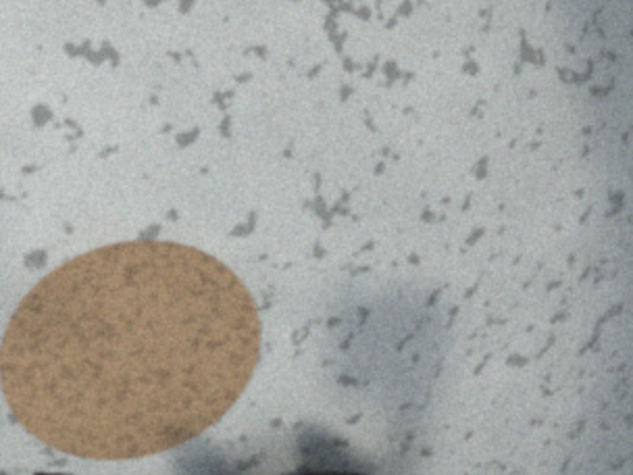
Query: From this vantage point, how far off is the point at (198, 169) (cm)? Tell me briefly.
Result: Estimated at 22.3 cm.
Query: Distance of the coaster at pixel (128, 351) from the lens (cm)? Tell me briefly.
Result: 23.7 cm.
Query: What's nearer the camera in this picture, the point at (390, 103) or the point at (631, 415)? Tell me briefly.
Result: That would be the point at (390, 103).
